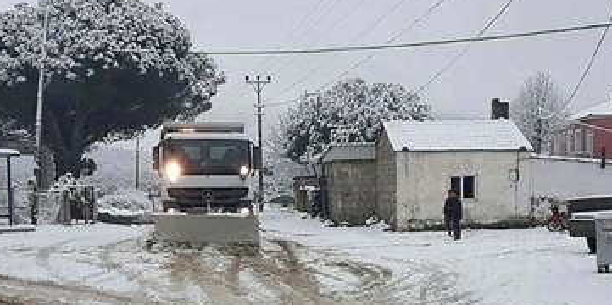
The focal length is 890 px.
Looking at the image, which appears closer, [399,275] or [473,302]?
[473,302]

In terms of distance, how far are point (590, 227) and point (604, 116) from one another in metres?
47.0

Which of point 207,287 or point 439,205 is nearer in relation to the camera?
point 207,287

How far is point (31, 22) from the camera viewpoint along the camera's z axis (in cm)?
4912

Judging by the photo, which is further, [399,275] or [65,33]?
[65,33]

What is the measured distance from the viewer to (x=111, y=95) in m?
47.8

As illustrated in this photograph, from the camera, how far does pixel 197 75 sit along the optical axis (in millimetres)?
53728

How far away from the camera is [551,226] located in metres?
32.5

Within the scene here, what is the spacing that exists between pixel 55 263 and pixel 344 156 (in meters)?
22.6

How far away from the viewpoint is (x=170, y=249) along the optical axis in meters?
21.7

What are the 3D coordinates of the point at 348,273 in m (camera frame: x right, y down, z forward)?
(0.88, 2.54, 18.67)

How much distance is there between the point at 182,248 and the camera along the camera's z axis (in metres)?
21.9

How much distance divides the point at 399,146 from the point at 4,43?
956 inches

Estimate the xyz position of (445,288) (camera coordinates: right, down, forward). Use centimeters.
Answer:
(251, 247, 1626)

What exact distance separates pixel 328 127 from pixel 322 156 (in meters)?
15.7

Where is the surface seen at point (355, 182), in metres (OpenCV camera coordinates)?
(2.18, 1.33, 40.11)

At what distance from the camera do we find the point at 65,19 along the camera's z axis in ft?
160

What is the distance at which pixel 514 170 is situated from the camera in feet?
119

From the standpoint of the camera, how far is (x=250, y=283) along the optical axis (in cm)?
1628

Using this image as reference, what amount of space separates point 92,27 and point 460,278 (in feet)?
116

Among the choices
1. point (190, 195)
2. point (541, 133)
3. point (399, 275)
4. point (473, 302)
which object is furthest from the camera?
point (541, 133)

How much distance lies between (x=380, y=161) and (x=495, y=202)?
5325 mm

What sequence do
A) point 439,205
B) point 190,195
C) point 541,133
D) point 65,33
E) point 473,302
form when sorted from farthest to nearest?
point 541,133 > point 65,33 > point 439,205 > point 190,195 > point 473,302
